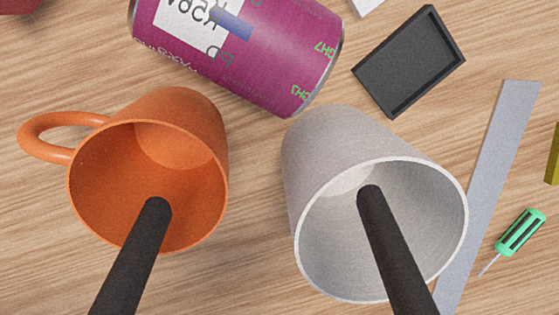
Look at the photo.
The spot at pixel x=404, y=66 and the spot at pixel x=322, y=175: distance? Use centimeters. 14 cm
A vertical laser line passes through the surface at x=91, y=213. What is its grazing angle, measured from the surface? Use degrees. 0°
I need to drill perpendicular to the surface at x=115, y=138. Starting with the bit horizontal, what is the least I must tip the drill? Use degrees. 4°
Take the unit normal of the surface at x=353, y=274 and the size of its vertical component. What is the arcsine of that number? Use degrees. 2°
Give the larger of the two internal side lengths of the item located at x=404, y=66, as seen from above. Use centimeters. 6 cm
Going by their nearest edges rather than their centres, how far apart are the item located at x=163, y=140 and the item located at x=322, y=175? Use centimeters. 4 cm
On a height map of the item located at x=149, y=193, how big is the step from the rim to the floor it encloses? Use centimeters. 10 cm
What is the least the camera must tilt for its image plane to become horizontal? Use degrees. 25°
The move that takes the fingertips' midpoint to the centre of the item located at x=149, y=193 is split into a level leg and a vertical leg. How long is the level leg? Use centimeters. 6 cm
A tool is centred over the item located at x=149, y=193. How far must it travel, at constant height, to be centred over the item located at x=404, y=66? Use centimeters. 19 cm
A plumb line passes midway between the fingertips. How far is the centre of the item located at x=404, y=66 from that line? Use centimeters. 13 cm
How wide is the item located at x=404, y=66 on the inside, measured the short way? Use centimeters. 5 cm
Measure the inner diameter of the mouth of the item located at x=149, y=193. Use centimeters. 8 cm
